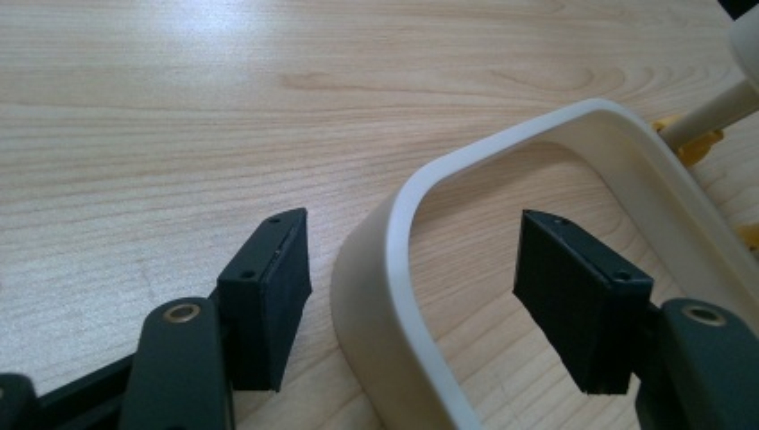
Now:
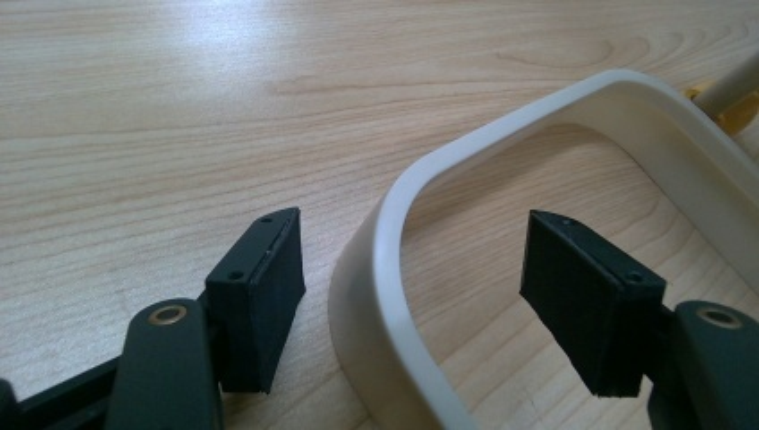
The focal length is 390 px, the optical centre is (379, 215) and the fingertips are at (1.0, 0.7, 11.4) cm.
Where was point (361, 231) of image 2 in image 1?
[368, 224]
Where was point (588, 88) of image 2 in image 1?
[573, 113]
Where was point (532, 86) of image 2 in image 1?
[521, 104]
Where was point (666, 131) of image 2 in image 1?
[633, 158]
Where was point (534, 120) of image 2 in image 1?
[527, 137]
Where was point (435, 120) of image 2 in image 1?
[434, 127]
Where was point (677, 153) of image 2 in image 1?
[641, 178]
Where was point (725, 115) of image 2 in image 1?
[684, 149]
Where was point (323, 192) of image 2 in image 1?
[329, 185]
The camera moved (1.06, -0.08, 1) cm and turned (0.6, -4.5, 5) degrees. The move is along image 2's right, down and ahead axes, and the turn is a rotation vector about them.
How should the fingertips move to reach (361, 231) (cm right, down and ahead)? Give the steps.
Same point in image 1: (368, 224)
Lens distortion: small
With the camera's turn undone = (368, 224) rotated by (-0.6, 4.5, -5) degrees = (400, 228)
Parallax in x = 400 - 361 = 39 px
Pixels from centre = 400 - 379 = 21 px
Depth = (focal length * move right - pixels from centre * move ahead) / parallax = (390 * 1.06 - 21 * 1) / 39 = (413.4 - 21) / 39 = 392.4 / 39 = 10.1 cm
Right of the camera = (x - centre x) * depth / focal length = (361 - 379) * 10.1 / 390 = -0.5 cm
Down from the camera = (y - centre y) * depth / focal length = (231 - 215) * 10.1 / 390 = 0.4 cm
Offset = (right, down, depth) - fingertips = (-0.5, 0.4, 10.1) - (1.0, 0.7, 11.4) = (-1.5, -0.3, -1.3) cm
Would closing now pinch that exact spot? yes
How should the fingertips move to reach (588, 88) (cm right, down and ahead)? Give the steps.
Same point in image 1: (573, 113)
Lens distortion: small
With the camera's turn undone = (573, 113) rotated by (-0.6, 4.5, -5) degrees = (602, 95)
Parallax in x = 602 - 588 = 14 px
Pixels from centre = 602 - 379 = 223 px
Depth = (focal length * move right - pixels from centre * move ahead) / parallax = (390 * 1.06 - 223 * 1) / 14 = (413.4 - 223) / 14 = 190.4 / 14 = 13.6 cm
Right of the camera = (x - centre x) * depth / focal length = (588 - 379) * 13.6 / 390 = 7.3 cm
Down from the camera = (y - centre y) * depth / focal length = (88 - 215) * 13.6 / 390 = -4.4 cm
Offset = (right, down, depth) - fingertips = (7.3, -4.4, 13.6) - (1.0, 0.7, 11.4) = (6.3, -5.1, 2.2) cm
Would closing now pinch that exact spot? no
